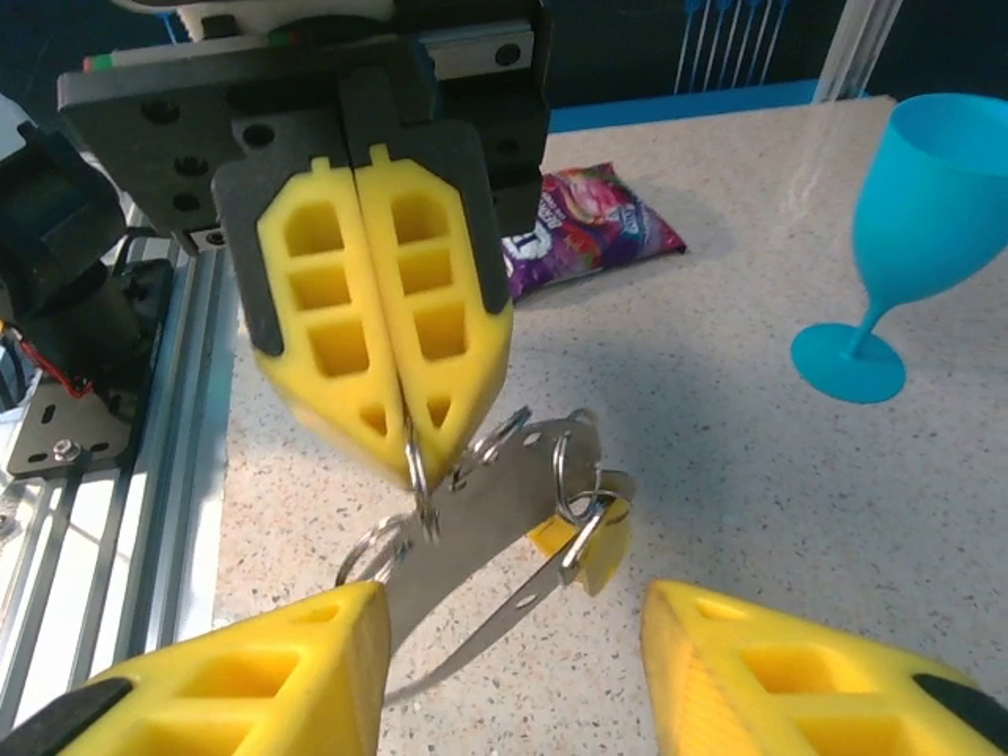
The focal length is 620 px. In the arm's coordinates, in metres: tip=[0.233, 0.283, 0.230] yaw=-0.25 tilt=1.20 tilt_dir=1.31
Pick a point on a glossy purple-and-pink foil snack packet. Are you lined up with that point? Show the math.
Glossy purple-and-pink foil snack packet: at (591, 221)
Spot straight below the gripper: below the image
Gap right in the image ≈ 0.068 m
Gap up in the image ≈ 0.388 m
Image right, in the arm's axes = (cos(yaw), sin(yaw)) = (cos(-0.25), sin(-0.25)) = (0.969, -0.247)
Image up, in the arm's axes = (-sin(yaw), cos(yaw)) = (0.247, 0.969)
Move = gap right × image right + gap up × image up = 0.068 × (0.969, -0.247) + 0.388 × (0.247, 0.969) = (0.162, 0.359) m
New position = tip + move = (0.233, 0.283) + (0.162, 0.359) = (0.395, 0.642) m
Distance to move = √(0.162² + 0.359²) = 0.394 m
Lined up (within 0.02 m)? 0.394 ≥ 0.02, so no
